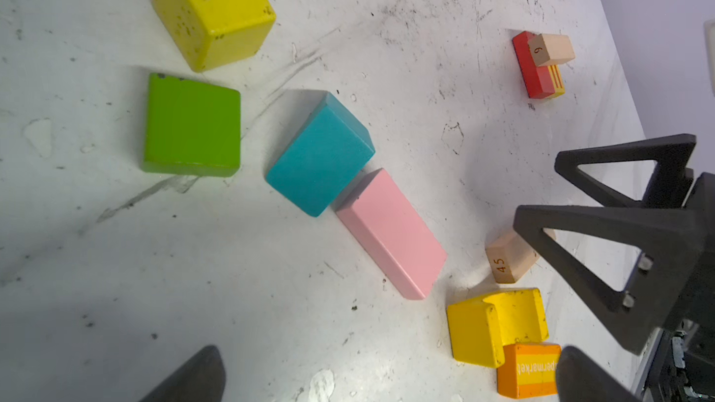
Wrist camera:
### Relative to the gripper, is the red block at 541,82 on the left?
no

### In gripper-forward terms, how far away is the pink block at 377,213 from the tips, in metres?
0.075 m from the fingertips.

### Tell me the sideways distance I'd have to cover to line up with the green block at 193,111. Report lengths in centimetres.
From here, 7.0 cm left.

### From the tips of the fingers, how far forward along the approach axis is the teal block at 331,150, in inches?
2.9 in ahead.

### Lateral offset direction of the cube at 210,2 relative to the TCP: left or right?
Confirmed: left.

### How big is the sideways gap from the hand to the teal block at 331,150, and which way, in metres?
Maybe 0.026 m left.

